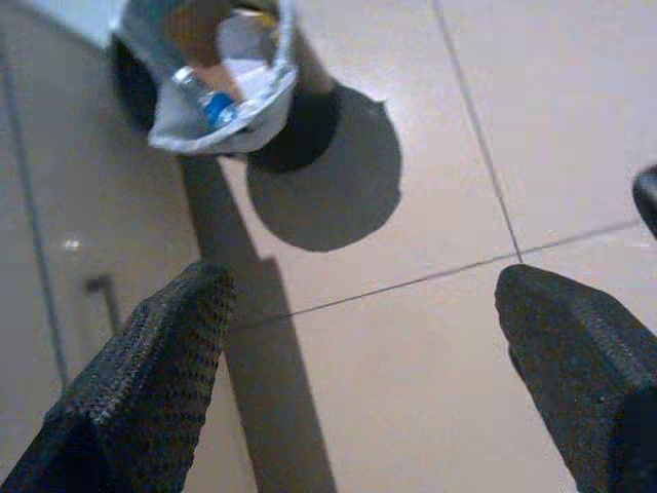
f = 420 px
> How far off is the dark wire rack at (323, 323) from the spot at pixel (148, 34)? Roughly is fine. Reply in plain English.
I don't see the dark wire rack anywhere in the frame.
> How far is the bin at (210, 76) from me, looking through this camera? Roughly is fine. Reply in plain English.
The bin at (210, 76) lies at roughly 58 cm from the camera.
